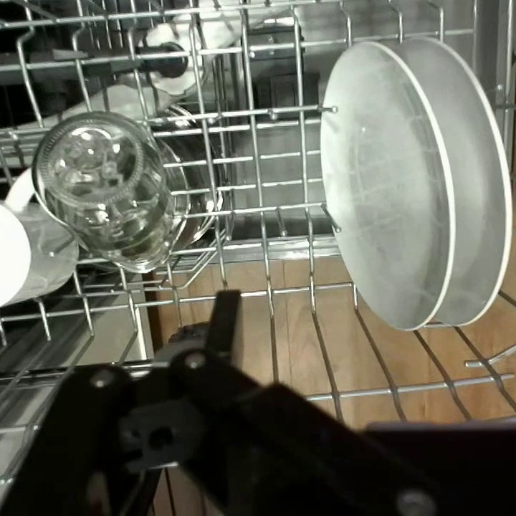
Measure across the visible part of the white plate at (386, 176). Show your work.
True size: about 19.0 cm
Opposite edges: (366, 42), (409, 329)
Size in the image = sqrt((409 - 366)^2 + (329 - 42)^2) = 290 px
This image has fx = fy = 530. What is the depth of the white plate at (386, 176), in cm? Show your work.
Depth = focal length * true size / size in the image = 530 * 19.0 / 290 = 34.7 cm
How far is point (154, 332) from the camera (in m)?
1.127
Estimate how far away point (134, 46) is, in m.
0.404
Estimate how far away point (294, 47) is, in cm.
41.5
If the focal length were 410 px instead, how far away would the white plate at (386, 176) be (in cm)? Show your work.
Depth = focal length * true size / size in the image = 410 * 19.0 / 290 = 26.9 cm
